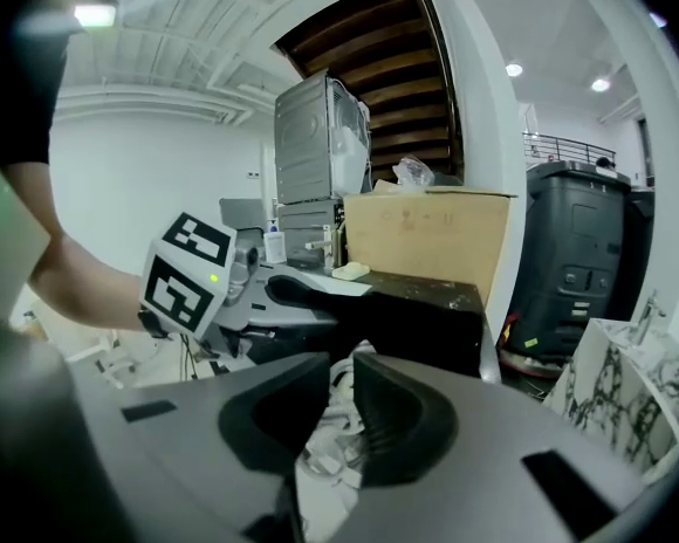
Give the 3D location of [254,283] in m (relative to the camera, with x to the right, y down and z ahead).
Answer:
(-0.084, 0.013, 0.165)

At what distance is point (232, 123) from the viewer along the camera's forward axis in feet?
5.994

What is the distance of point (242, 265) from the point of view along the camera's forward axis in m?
0.155

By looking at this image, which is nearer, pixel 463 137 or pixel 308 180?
pixel 308 180

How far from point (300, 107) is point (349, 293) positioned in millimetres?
1202

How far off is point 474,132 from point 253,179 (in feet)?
8.988

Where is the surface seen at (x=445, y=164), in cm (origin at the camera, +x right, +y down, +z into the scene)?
(137.8, -137.5, 186.8)

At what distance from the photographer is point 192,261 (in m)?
0.102

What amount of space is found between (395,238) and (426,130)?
6.446 ft

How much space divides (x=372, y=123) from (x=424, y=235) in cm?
194.9

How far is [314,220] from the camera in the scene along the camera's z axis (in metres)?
1.046

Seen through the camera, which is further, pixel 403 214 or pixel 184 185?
pixel 184 185

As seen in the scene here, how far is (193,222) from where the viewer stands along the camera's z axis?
0.409ft

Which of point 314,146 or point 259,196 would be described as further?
point 259,196

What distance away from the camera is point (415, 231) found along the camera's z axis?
503 millimetres

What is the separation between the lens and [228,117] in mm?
1684

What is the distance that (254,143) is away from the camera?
2.197 metres
